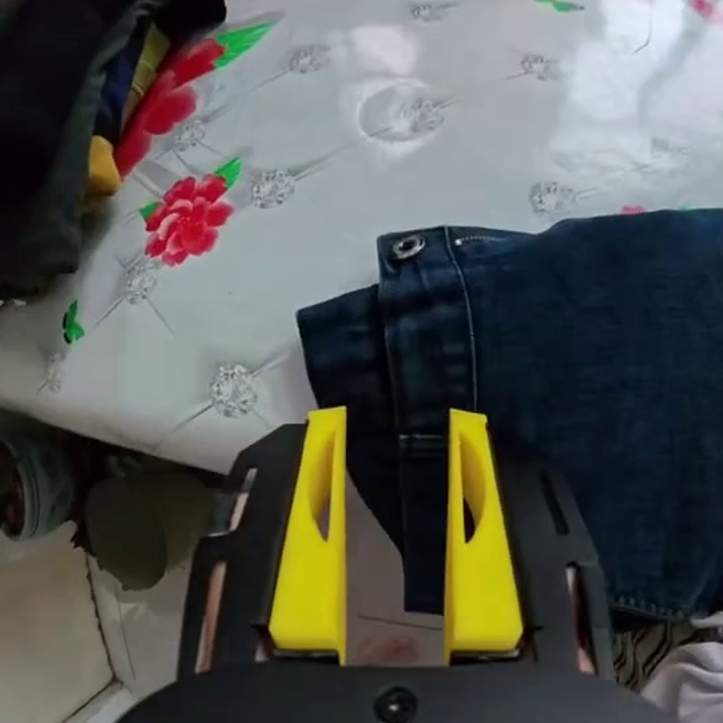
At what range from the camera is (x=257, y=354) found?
0.867ft

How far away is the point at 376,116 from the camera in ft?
0.93

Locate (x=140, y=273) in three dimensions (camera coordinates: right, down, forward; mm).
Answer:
(-195, -82, 303)

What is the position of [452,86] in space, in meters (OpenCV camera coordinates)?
(0.071, -0.243, 0.277)

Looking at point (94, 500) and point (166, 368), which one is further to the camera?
point (94, 500)

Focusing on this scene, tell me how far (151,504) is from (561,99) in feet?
3.71

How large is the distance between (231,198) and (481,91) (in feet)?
0.75

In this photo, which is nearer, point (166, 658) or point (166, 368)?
point (166, 368)

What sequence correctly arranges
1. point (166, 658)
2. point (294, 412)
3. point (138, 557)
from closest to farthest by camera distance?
point (294, 412) < point (138, 557) < point (166, 658)

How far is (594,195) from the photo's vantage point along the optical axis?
0.24m

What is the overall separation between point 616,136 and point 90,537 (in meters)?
1.43

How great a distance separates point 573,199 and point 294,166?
21.9cm

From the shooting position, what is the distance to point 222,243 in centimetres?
28.9

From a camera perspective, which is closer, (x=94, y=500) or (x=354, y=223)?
(x=354, y=223)

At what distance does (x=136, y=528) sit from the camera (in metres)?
0.87

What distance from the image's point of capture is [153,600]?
1.41 metres

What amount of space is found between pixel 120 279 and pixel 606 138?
0.43m

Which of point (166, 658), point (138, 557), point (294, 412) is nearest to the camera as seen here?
point (294, 412)

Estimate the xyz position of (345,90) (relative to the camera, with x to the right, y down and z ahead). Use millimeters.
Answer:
(-21, -245, 296)

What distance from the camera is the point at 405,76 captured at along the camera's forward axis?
0.29 meters

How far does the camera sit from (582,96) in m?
0.25

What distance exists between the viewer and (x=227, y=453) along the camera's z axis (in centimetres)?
27.3

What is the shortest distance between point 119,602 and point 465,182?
2269 mm
